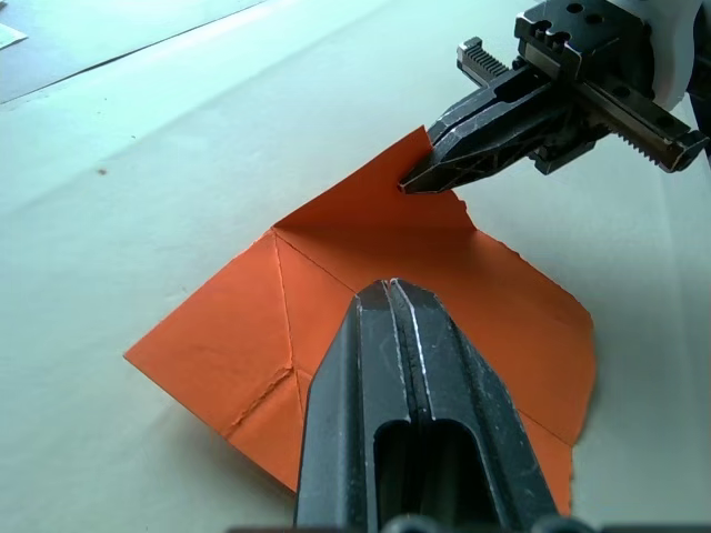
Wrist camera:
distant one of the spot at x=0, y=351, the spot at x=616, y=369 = the spot at x=616, y=369
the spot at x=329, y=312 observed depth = 145 millimetres
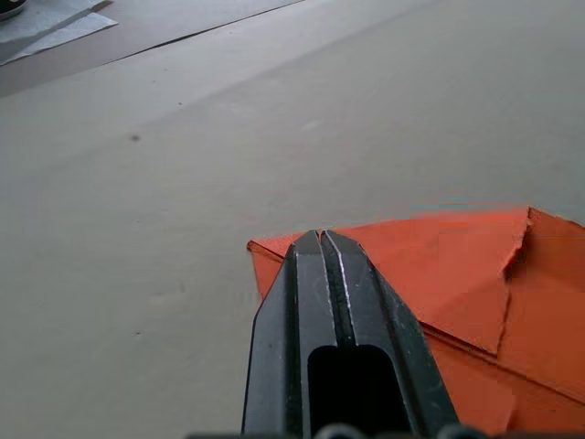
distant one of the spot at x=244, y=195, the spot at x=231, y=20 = the spot at x=231, y=20
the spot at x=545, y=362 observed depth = 86 millimetres
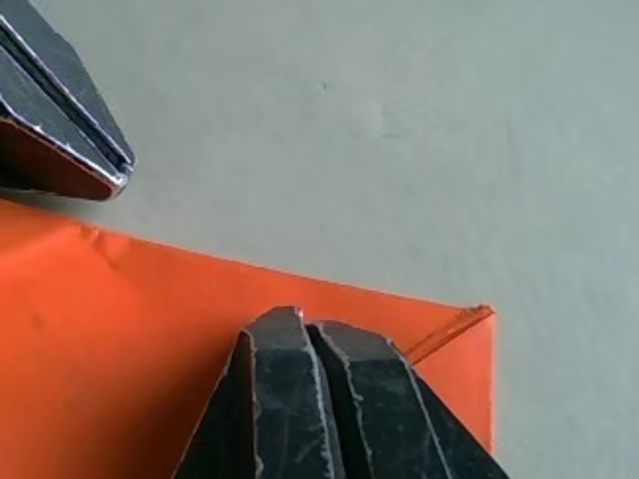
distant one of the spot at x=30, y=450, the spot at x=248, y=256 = the spot at x=248, y=256
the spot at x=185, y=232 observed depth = 120 millimetres
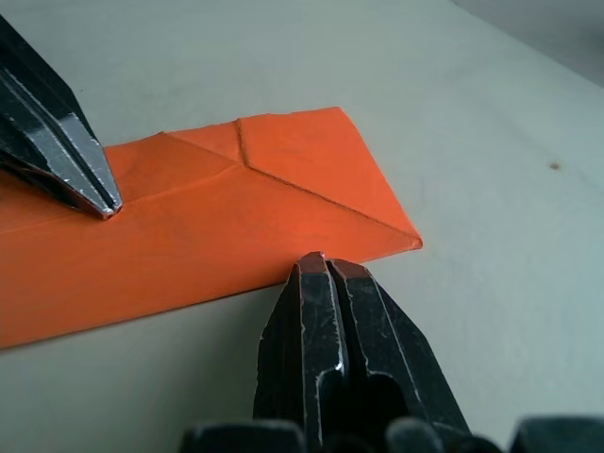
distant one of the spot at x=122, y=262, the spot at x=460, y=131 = the spot at x=460, y=131
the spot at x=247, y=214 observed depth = 113 millimetres
